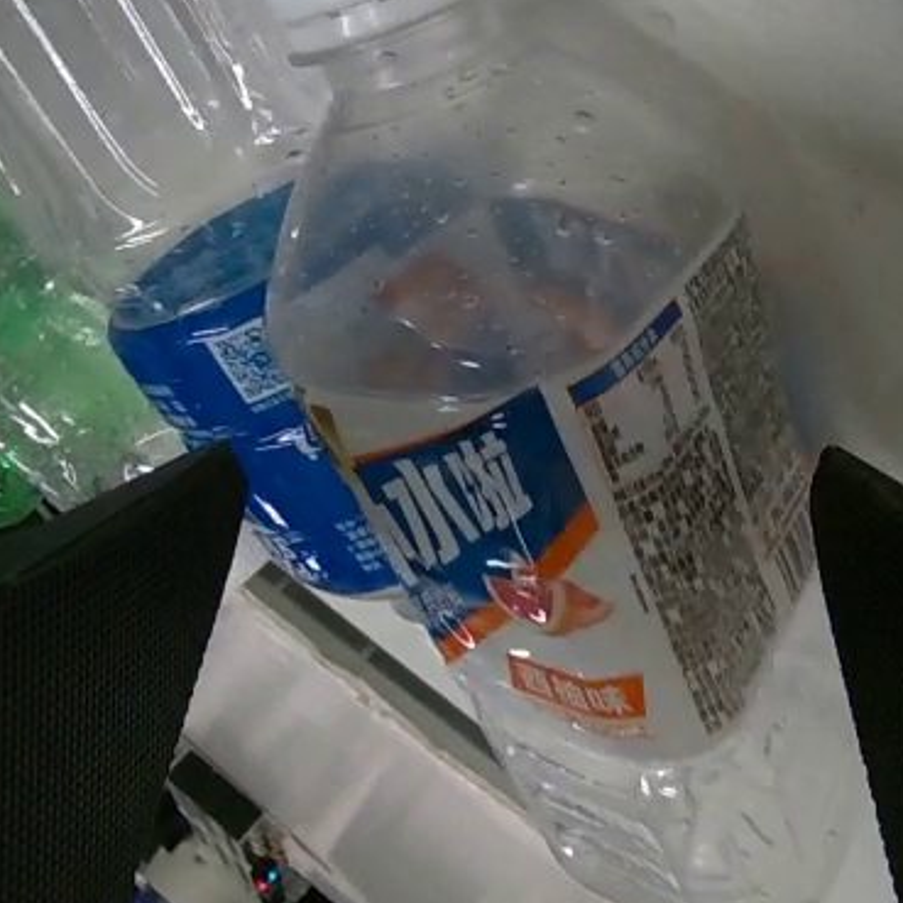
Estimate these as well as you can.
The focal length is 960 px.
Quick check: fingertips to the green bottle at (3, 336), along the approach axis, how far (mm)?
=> The green bottle at (3, 336) is 116 millimetres ahead.
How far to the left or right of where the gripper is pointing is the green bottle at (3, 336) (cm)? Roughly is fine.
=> Roughly 18 centimetres left for the green bottle at (3, 336).
